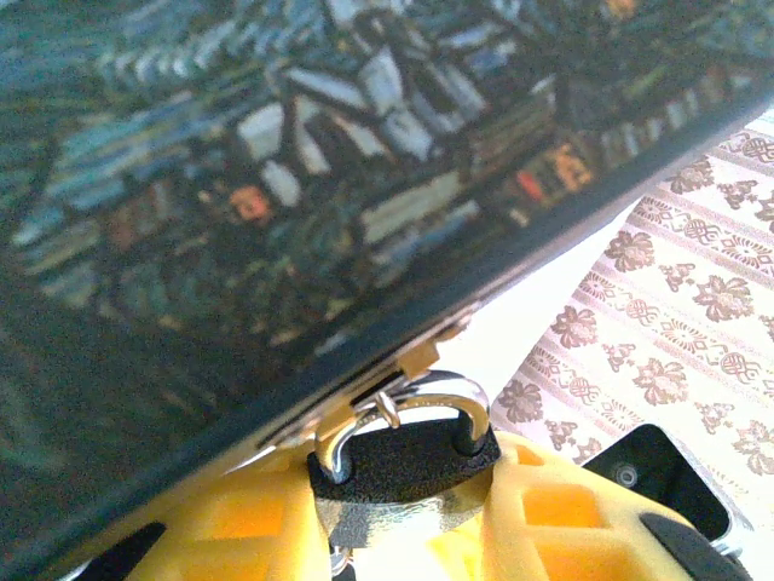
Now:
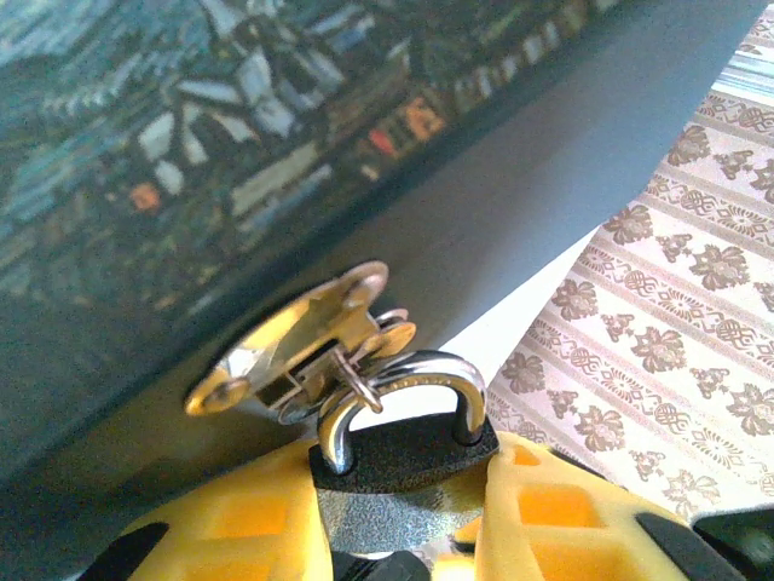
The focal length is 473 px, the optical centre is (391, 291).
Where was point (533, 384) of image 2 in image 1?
[531, 413]
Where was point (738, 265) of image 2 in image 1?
[742, 297]
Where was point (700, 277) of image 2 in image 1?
[704, 308]
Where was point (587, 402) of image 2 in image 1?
[586, 434]
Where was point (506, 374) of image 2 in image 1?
[502, 402]
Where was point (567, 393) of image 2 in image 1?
[566, 424]
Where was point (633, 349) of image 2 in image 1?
[634, 380]
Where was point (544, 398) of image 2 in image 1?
[542, 429]
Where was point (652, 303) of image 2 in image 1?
[654, 333]
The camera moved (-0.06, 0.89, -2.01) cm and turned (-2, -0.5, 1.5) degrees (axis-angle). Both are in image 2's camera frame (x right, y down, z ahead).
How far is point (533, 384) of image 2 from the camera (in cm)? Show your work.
In image 1: (531, 413)
Lens distortion: small
Corrected for the turn = (531, 413) rotated by (2, 0.5, -1.5) degrees = (537, 392)
Parallax in y = 392 - 384 = 8 px, too small to triangulate
Depth ~ 73.9 cm
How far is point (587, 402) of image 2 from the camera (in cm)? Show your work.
In image 1: (586, 434)
Lens distortion: small
Corrected for the turn = (586, 434) rotated by (2, 0.5, -1.5) degrees = (592, 411)
Parallax in y = 411 - 402 = 9 px, too small to triangulate
Depth ~ 69.7 cm
